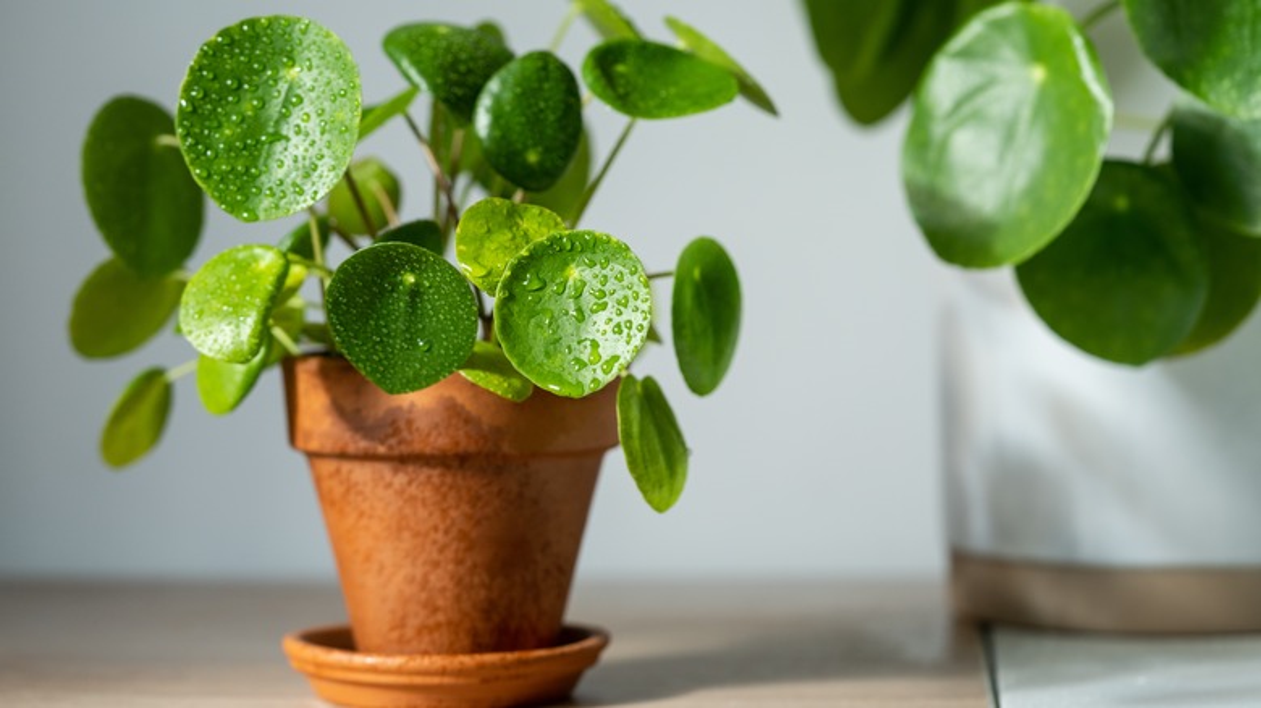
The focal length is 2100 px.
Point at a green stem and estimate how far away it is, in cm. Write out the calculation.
Location: (603, 172)
Edge pixels: (573, 225), (634, 118)
Span in pixels = √((634 - 573)² + (225 - 118)²) = 123 px
Real span ≈ 4.4 cm
Distance from the camera = focal length × real span / span in pixels = 2100 × 4.4 / 123 = 75.1 cm
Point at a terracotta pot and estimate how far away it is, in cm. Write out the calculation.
Location: (450, 505)
Edge pixels: (285, 385), (566, 585)
Span in pixels = √((566 - 285)² + (585 - 385)²) = 345 px
Real span ≈ 12.3 cm
Distance from the camera = focal length × real span / span in pixels = 2100 × 12.3 / 345 = 74.9 cm
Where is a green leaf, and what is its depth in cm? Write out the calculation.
Location: (269, 115)
Edge pixels: (243, 220), (296, 18)
Span in pixels = √((296 - 243)² + (220 - 18)²) = 209 px
Real span ≈ 6.7 cm
Distance from the camera = focal length × real span / span in pixels = 2100 × 6.7 / 209 = 67.3 cm
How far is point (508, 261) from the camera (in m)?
0.693
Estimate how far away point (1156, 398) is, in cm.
92.6
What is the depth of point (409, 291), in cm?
67.6
